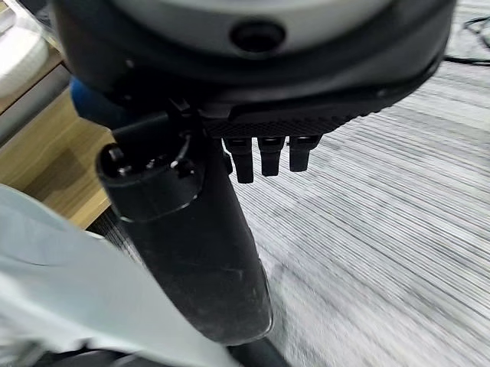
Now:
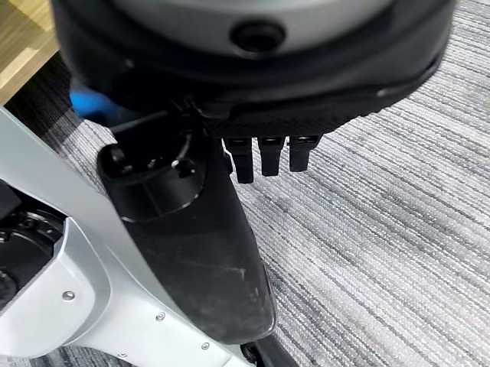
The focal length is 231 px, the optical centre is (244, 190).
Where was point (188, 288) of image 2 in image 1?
on the gripper
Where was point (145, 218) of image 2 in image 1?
on the gripper
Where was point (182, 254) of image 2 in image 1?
on the gripper
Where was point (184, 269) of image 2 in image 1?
on the gripper
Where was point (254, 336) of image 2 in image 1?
on the gripper
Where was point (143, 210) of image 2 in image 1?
on the gripper
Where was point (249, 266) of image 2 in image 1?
on the gripper
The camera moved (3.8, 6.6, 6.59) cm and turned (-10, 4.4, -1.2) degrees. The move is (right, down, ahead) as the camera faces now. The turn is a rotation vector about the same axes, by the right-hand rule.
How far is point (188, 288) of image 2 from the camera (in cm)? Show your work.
In image 1: it moves with the camera, so can't triangulate
Estimated depth ≈ 8.8 cm
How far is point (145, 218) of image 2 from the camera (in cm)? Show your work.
In image 1: it moves with the camera, so can't triangulate
Estimated depth ≈ 6.4 cm
